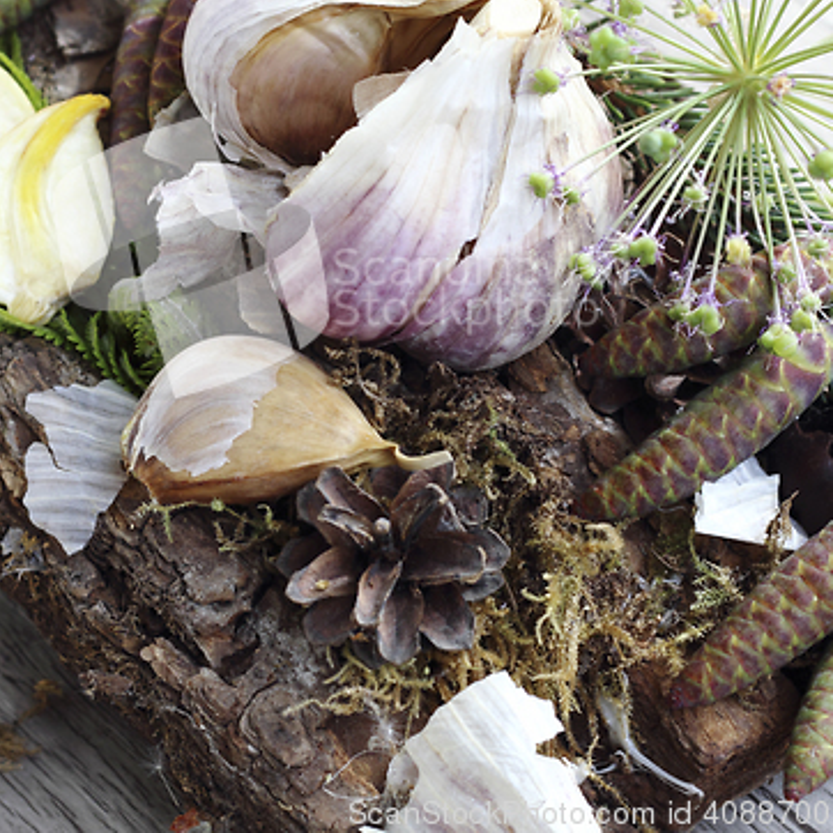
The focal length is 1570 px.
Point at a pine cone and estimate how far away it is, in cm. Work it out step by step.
Pixel: (392, 562)
Edges: (279, 569), (509, 553)
Size in the image = sqrt((509 - 279)^2 + (569 - 553)^2) = 231 px
Real size ≈ 2.9 cm
Distance = focal length * real size / size in the image = 1570 * 2.9 / 231 = 19.7 cm
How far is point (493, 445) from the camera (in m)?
0.208
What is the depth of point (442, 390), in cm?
21.2
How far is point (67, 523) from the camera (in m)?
0.208
